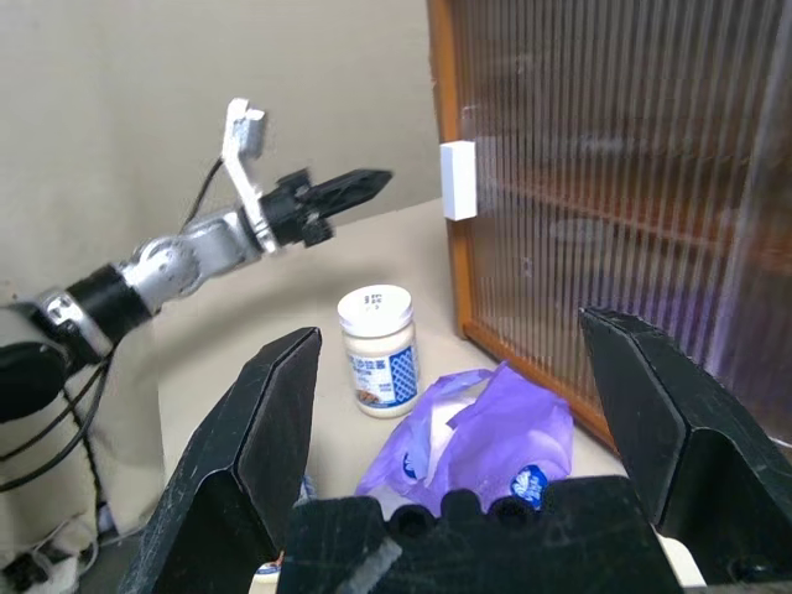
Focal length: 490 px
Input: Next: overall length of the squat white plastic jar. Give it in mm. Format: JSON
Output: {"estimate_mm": 99}
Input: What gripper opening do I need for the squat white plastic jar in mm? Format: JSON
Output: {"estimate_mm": 49}
